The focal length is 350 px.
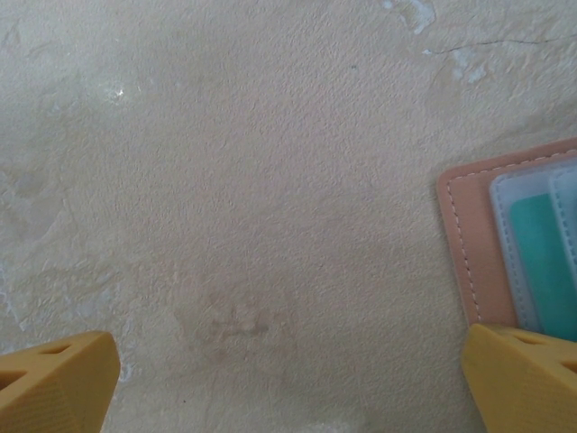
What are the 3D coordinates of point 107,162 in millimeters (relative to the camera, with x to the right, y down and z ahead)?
(-62, -18, 122)

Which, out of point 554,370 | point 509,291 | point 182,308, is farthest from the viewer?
point 182,308

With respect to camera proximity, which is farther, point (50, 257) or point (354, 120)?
point (50, 257)

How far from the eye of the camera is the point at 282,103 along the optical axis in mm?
109

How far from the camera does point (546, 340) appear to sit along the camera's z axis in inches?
3.08

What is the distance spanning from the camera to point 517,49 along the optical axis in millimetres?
95

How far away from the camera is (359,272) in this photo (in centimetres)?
10.2

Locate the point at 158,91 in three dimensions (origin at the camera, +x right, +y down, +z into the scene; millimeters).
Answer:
(-43, -42, 119)

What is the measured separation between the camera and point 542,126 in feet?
0.30

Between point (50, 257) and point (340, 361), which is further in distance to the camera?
point (50, 257)

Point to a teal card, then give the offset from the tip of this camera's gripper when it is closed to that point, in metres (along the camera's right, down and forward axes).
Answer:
(541,262), offset (0.063, -0.022, -0.007)

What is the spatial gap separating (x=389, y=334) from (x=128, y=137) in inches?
4.14

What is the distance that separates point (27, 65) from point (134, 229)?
7.8 cm

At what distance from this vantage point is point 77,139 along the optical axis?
0.12 metres

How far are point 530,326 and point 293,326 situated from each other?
6.3cm

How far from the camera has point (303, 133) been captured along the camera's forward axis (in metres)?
0.11

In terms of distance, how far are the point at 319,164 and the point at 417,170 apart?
28 millimetres

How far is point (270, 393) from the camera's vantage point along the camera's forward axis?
0.11 meters
